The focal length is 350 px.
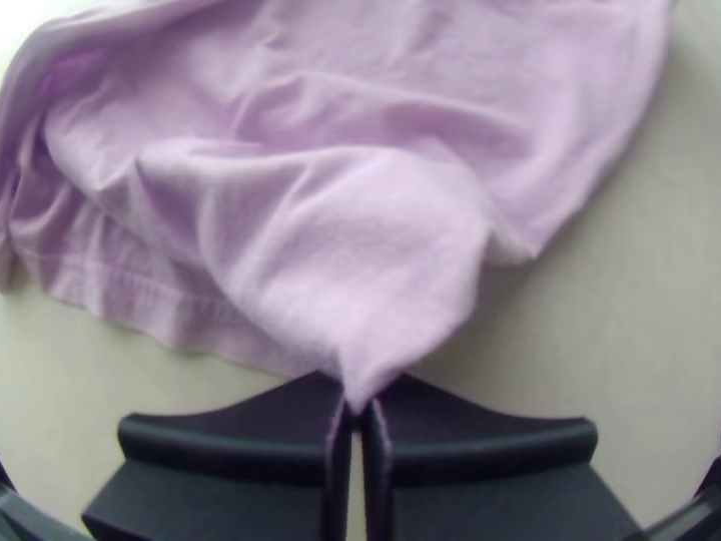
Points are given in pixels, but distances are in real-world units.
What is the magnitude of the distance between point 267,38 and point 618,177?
0.188m

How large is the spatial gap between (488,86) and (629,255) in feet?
0.351

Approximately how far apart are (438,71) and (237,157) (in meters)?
0.095

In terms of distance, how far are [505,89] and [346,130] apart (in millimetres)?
78

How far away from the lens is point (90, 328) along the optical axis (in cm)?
12.6

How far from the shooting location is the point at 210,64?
13.7cm

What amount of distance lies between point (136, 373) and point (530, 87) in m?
0.225

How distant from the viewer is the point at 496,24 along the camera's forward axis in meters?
0.138

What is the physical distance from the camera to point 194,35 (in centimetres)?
13.8

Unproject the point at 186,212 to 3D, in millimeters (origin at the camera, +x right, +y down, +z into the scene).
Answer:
(-67, -22, 120)

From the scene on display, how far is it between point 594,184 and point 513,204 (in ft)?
0.170

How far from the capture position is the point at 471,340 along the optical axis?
129 mm

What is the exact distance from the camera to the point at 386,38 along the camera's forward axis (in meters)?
0.136

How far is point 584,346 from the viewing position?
0.425 feet

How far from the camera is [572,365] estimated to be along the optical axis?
12.9 centimetres

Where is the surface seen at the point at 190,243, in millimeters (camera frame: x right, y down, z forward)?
(-65, -10, 121)

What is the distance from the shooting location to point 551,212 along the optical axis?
0.127 metres

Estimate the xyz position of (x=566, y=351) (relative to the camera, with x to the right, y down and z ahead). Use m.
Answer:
(0.090, 0.035, 0.129)
